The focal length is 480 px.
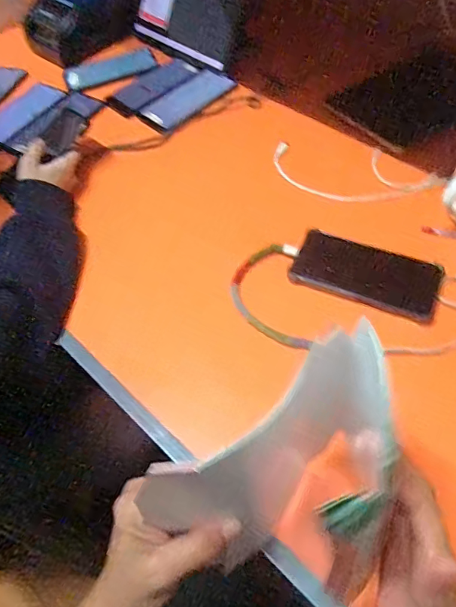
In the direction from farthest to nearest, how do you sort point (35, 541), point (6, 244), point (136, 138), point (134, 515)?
point (136, 138) → point (6, 244) → point (35, 541) → point (134, 515)

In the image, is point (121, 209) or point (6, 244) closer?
point (6, 244)

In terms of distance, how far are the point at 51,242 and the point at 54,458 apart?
0.274 meters

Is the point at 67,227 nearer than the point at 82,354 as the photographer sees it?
No

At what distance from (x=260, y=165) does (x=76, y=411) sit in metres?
0.447

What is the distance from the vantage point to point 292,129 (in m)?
0.724

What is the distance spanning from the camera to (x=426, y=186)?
610mm

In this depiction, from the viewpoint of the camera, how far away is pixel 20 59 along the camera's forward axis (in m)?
1.097

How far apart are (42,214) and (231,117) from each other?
0.327 meters

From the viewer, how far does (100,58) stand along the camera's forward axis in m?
0.875

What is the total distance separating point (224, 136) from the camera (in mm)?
731

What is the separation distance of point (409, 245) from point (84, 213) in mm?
433

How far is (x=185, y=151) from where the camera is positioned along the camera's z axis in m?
0.710

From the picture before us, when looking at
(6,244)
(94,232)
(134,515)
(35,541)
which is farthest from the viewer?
(94,232)

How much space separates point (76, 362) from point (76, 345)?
0.85 inches

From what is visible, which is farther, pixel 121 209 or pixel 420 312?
pixel 121 209

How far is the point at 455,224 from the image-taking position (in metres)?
0.570

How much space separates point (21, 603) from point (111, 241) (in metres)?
0.430

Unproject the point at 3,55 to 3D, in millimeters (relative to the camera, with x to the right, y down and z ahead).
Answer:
(-509, -564, 1070)

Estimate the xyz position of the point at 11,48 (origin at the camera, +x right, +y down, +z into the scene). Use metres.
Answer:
(-0.492, -0.583, 1.072)

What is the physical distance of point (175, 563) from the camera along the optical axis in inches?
12.10

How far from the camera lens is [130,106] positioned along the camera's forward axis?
30.51 inches

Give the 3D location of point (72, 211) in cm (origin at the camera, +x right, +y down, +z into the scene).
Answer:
(-21.4, -12.8, 66.0)
